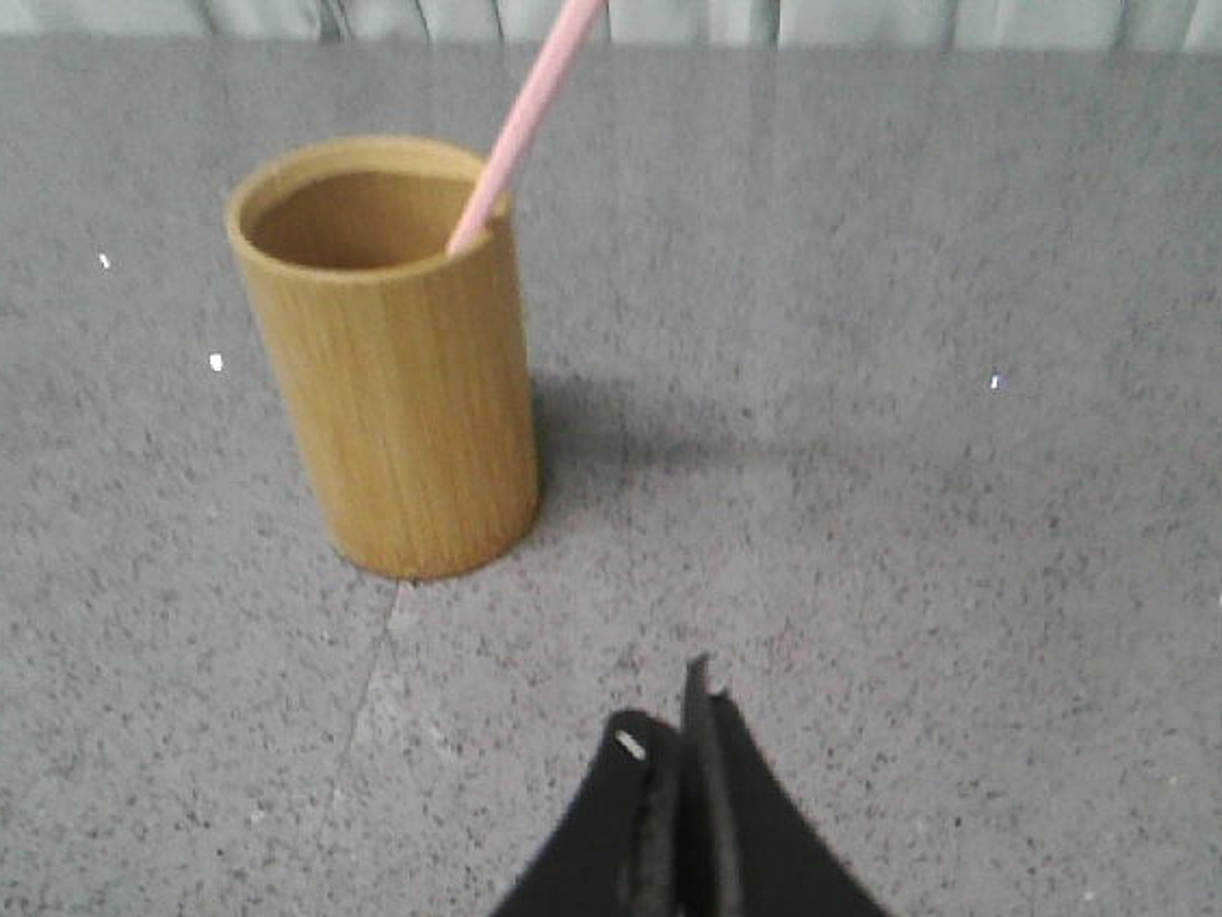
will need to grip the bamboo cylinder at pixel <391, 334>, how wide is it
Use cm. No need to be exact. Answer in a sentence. A gripper closing on the bamboo cylinder at pixel <391, 334> needs an opening of about 8 cm.
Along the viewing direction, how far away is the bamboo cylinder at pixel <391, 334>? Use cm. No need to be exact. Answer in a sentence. The bamboo cylinder at pixel <391, 334> is at a depth of 30 cm.
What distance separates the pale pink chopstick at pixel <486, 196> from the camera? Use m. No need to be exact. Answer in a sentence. The depth of the pale pink chopstick at pixel <486, 196> is 0.30 m.
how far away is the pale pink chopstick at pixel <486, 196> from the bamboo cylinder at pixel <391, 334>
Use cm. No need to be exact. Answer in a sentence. The bamboo cylinder at pixel <391, 334> and the pale pink chopstick at pixel <486, 196> are 5 cm apart.
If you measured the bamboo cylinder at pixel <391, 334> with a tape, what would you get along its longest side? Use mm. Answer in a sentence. The maximum extent of the bamboo cylinder at pixel <391, 334> is roughly 147 mm.
